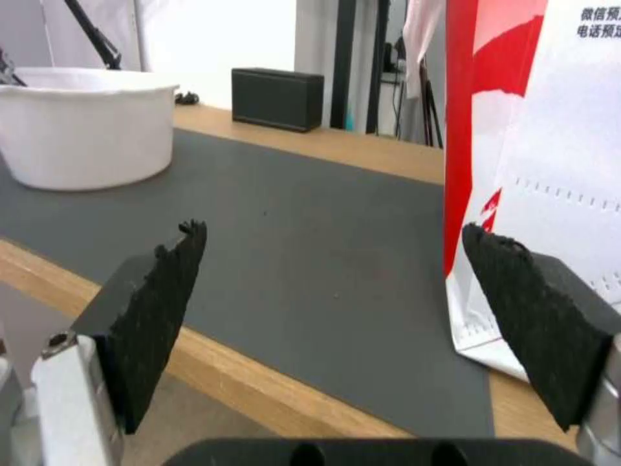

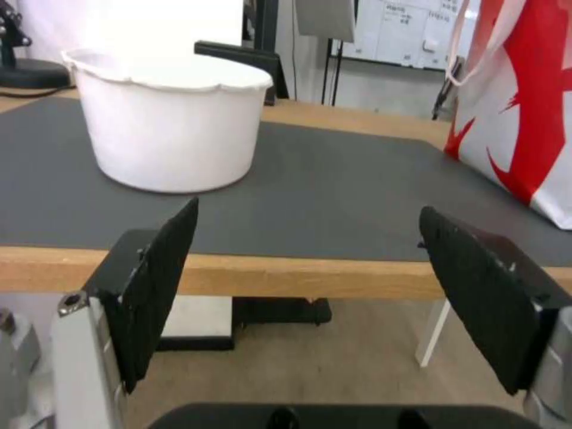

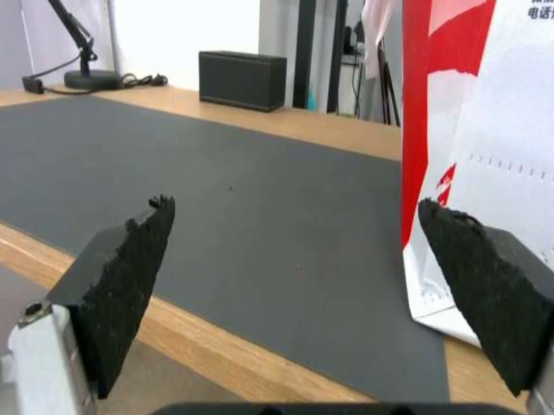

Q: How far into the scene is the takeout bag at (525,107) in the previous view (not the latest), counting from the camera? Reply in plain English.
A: Around 15.7 inches.
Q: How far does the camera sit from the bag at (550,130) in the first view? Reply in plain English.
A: Its depth is about 7.1 inches.
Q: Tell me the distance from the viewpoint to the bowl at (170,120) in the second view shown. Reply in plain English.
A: Around 11.0 inches.
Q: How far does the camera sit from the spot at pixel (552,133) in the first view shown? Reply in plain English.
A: About 7.1 inches.
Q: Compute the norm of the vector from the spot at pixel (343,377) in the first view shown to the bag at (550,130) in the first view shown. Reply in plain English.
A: About 6.8 inches.
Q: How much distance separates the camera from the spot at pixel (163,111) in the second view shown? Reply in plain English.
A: It's 10.8 inches away.
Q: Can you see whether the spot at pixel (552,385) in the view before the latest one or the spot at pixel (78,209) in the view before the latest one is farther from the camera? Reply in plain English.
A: The spot at pixel (78,209) in the view before the latest one lies farther out.
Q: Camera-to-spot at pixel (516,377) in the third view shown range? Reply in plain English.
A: I'd estimate 3.3 inches.
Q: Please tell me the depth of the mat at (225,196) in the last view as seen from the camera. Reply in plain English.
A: Somewhere near 15.5 inches.
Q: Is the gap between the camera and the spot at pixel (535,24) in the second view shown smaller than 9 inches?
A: No
